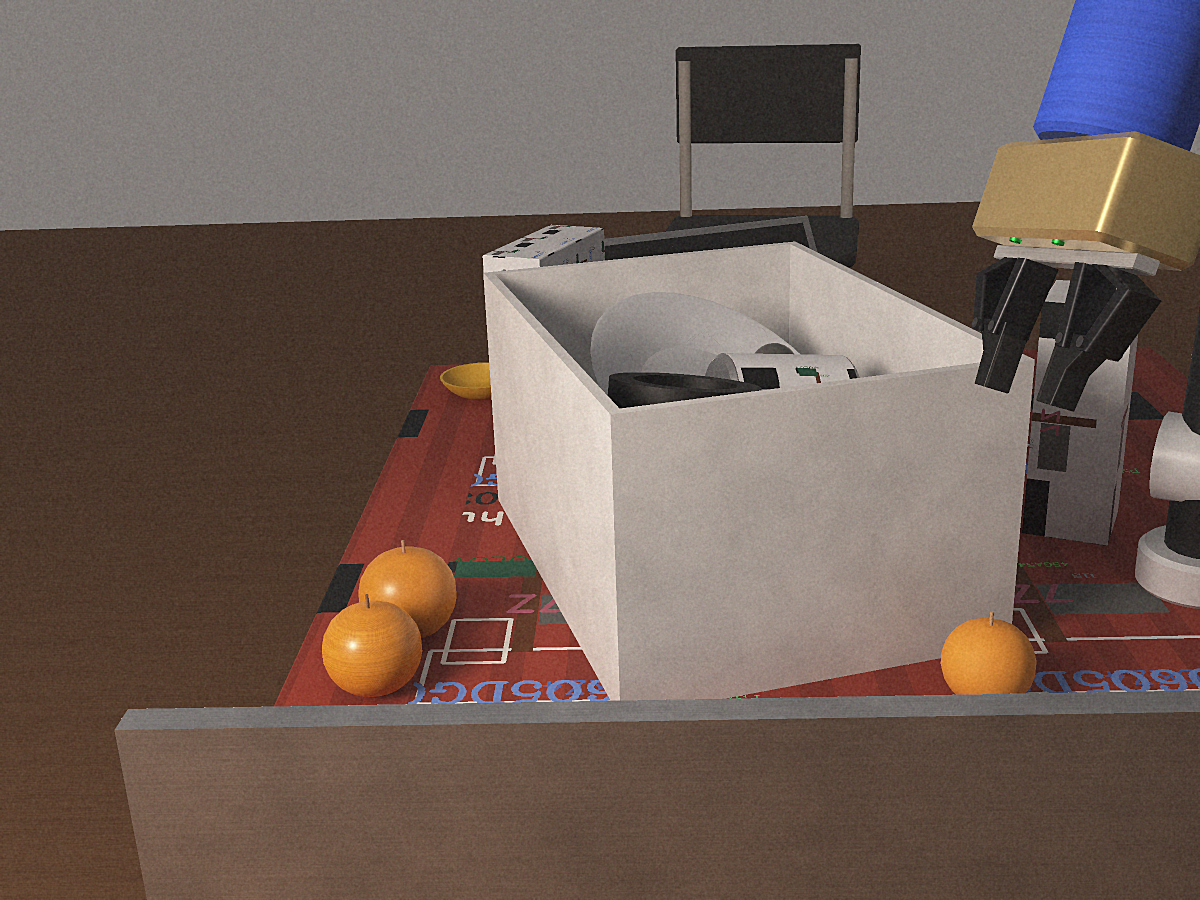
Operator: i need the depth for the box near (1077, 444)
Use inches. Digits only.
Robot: 44.3
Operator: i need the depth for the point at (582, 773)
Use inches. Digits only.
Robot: 27.5
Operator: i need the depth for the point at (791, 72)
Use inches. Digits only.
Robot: 121.4
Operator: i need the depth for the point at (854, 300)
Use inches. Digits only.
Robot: 45.3
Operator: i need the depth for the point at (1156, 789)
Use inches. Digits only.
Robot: 27.3
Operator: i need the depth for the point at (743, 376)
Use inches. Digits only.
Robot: 40.7
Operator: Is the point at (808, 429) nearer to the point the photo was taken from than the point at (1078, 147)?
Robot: No
